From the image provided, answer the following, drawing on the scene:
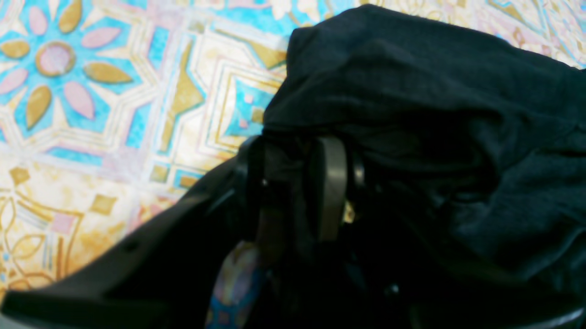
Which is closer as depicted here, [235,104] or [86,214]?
[86,214]

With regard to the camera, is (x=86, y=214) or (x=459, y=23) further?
(x=459, y=23)

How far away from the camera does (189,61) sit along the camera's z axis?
0.391ft

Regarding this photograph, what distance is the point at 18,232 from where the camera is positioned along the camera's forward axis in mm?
90

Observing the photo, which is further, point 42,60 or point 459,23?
point 459,23

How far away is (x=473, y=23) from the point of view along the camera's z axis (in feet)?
0.598

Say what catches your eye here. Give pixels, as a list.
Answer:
- t-shirt [435,114]

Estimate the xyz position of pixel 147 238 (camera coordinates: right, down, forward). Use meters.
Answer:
(-0.037, 0.018, 0.061)

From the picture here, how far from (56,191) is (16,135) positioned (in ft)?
0.090

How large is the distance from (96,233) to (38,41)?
0.285ft

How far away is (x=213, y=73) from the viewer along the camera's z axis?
0.121 metres

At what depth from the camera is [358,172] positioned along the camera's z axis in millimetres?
87

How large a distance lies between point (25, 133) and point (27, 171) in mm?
15

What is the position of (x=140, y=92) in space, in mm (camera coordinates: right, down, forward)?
(-70, -33, 111)

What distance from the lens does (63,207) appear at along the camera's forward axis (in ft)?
0.313

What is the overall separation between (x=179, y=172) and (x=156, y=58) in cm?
5.5

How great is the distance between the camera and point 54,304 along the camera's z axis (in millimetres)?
39

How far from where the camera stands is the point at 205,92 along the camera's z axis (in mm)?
119
